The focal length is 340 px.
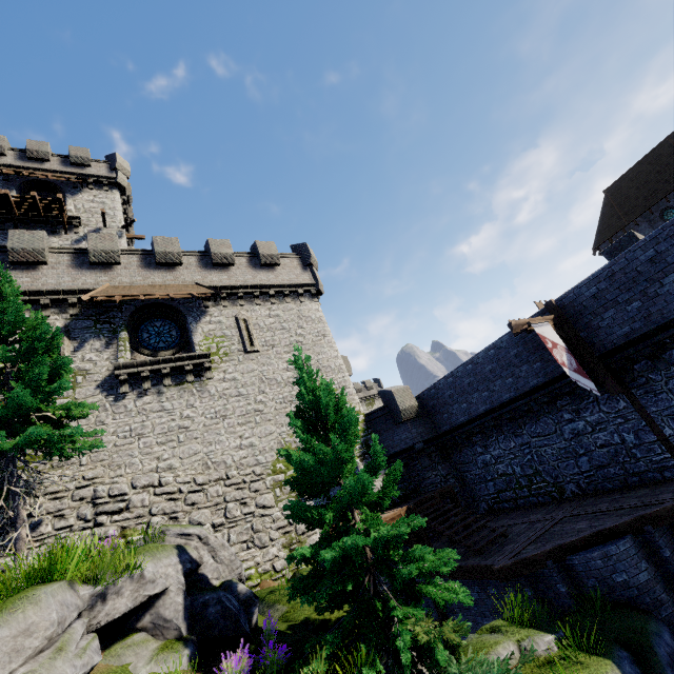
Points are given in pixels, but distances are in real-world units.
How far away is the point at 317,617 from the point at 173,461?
27.8ft

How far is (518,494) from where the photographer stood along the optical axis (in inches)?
630

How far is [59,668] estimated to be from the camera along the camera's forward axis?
15.8 feet

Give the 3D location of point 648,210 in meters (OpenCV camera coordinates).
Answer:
(29.03, -11.84, 31.44)

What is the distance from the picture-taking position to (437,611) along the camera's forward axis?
13.1 meters

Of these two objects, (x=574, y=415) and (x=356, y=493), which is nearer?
(x=356, y=493)

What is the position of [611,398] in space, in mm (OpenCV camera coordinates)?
(10157, 2281, 12477)

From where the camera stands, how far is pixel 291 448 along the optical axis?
1677cm

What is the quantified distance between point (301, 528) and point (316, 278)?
1499 centimetres

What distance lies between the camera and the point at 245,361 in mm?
18281

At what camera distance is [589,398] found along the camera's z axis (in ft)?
42.9

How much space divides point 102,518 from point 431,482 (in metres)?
14.8

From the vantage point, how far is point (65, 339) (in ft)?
49.7

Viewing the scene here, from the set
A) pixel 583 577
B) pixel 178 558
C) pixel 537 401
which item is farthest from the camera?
pixel 537 401

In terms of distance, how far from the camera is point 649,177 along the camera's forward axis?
32.5m

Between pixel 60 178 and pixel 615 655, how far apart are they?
37.1 m

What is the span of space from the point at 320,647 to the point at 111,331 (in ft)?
51.0

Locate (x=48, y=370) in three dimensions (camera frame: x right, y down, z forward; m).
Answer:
(-8.33, 0.96, 9.75)

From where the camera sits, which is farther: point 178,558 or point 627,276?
point 627,276

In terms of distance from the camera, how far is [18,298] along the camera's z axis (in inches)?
482

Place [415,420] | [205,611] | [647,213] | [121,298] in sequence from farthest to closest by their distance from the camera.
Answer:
[647,213] > [415,420] > [121,298] > [205,611]

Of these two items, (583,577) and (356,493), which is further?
(583,577)

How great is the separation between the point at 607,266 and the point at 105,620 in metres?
16.8
